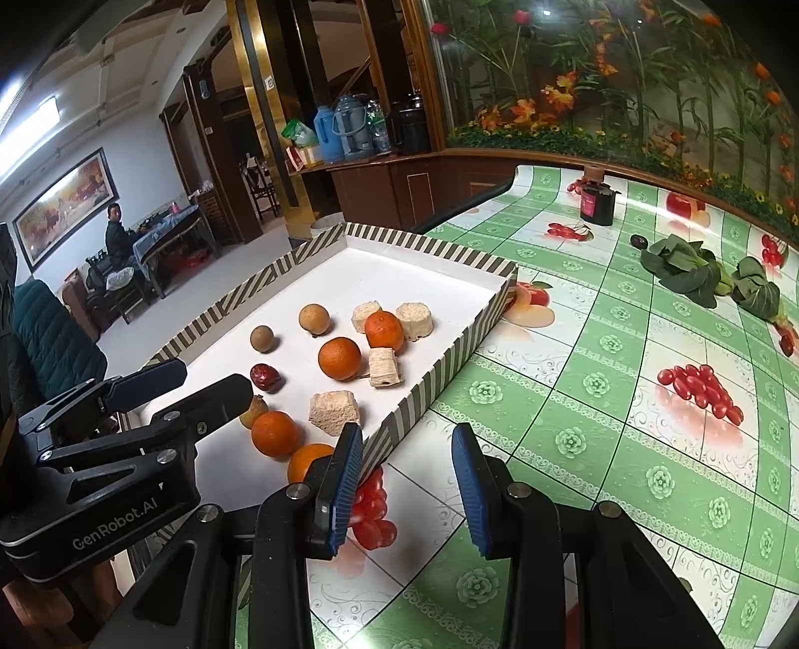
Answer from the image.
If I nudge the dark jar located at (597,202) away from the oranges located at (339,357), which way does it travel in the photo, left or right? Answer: right
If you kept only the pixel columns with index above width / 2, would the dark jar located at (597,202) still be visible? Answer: yes
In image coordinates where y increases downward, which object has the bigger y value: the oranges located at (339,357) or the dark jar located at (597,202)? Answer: the oranges
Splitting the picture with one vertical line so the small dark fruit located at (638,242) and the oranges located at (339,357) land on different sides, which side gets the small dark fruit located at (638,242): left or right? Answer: right
